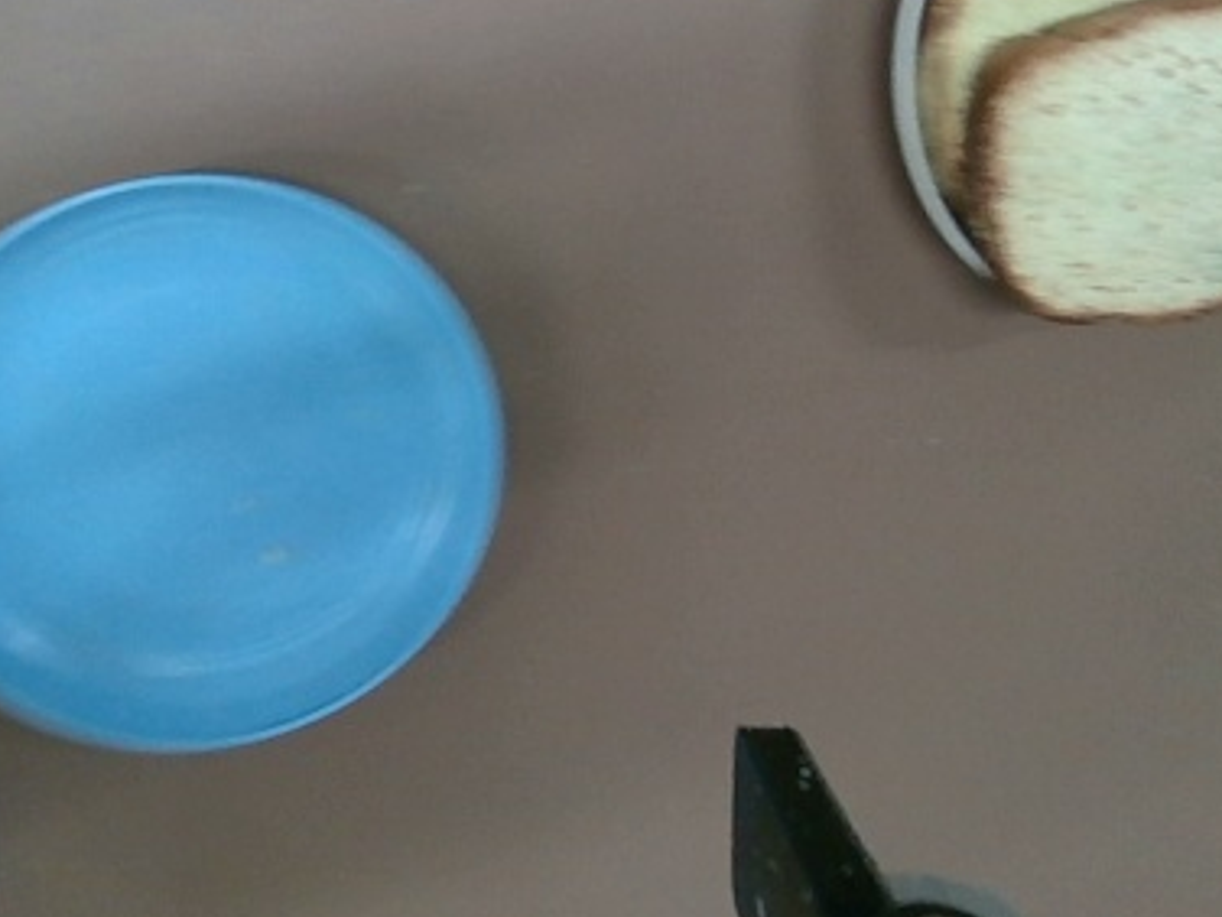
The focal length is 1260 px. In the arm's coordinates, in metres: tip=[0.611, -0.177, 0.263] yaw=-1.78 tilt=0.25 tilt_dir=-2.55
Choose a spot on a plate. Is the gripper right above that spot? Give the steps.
Plate: pixel (186, 424)
Going straight down, the gripper lands at: (268, 267)
Offset right in the image ≈ -0.031 m
Offset up in the image ≈ -0.053 m
Image right, in the arm's axes = (cos(yaw), sin(yaw)) = (cos(-1.78), sin(-1.78)) = (-0.208, -0.978)
Image up, in the arm's axes = (-sin(yaw), cos(yaw)) = (0.978, -0.208)
Move = offset right × image right + offset up × image up = -0.031 × (-0.208, -0.978) + (-0.053) × (0.978, -0.208) = (-0.045, 0.041) m
Target = tip + move = (0.611, -0.177) + (-0.045, 0.041) = (0.566, -0.136) m
Length of the move = √((-0.045)² + 0.041²) = 0.061 m
Lined up (within 0.02 m)? 0.061 ≥ 0.02, so no
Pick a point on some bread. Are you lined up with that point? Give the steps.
Bread: pixel (1184, 151)
Going straight down, the gripper lands at: (268, 267)
Offset right in the image ≈ 0.305 m
Offset up in the image ≈ 0.028 m
Image right, in the arm's axes = (cos(yaw), sin(yaw)) = (cos(-1.78), sin(-1.78)) = (-0.208, -0.978)
Image up, in the arm's axes = (-sin(yaw), cos(yaw)) = (0.978, -0.208)
Move = offset right × image right + offset up × image up = 0.305 × (-0.208, -0.978) + 0.028 × (0.978, -0.208) = (-0.036, -0.304) m
Target = tip + move = (0.611, -0.177) + (-0.036, -0.304) = (0.575, -0.481) m
Length of the move = √((-0.036)² + (-0.304)²) = 0.306 m
Lined up (within 0.02 m)? 0.306 ≥ 0.02, so no
